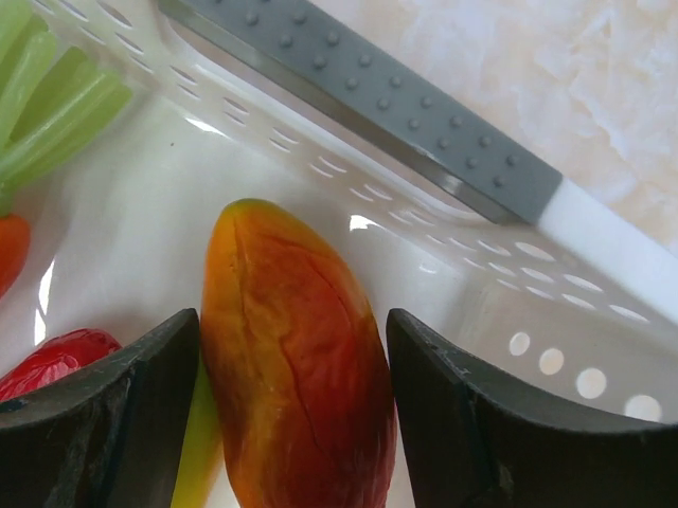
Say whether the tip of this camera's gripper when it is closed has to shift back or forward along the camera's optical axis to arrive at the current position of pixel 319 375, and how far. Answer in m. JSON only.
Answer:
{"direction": "back", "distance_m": 0.040}

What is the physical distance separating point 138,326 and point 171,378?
5.1 centimetres

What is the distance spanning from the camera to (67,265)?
146 mm

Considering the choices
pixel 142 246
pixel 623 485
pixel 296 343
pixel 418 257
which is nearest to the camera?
pixel 623 485

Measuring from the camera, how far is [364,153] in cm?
10.3

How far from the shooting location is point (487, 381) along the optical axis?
0.090 metres

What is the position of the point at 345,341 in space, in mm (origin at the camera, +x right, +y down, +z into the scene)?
(1, 22, 113)

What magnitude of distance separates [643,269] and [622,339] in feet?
0.128

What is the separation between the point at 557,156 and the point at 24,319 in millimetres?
202

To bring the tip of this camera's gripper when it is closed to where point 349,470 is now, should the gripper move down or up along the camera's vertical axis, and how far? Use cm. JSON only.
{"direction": "down", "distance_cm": 3.0}

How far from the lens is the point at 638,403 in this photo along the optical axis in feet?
0.388

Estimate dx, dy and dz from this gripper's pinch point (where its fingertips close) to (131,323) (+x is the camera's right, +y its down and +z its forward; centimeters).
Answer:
(-5.7, 0.3, 0.5)

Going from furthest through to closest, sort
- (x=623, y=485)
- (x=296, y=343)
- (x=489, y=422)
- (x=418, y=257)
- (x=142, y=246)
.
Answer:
(x=418, y=257) > (x=142, y=246) > (x=296, y=343) > (x=489, y=422) > (x=623, y=485)

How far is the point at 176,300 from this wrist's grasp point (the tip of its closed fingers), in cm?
4.3

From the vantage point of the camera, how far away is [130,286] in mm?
152

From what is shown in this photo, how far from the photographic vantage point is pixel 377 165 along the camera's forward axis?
106 millimetres

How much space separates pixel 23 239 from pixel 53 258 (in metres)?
0.024

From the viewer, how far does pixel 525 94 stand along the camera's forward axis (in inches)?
6.91

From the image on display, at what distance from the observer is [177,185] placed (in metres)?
0.151

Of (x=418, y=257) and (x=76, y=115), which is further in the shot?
(x=418, y=257)

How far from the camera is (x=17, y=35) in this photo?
0.106 meters

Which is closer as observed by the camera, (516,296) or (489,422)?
(489,422)

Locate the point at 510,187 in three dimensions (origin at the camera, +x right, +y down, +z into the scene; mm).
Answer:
(31, -12, 86)

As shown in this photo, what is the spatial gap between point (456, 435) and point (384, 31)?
13.4cm

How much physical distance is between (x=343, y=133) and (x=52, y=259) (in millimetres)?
111

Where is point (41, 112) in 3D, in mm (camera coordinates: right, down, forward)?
(-77, -37, 113)
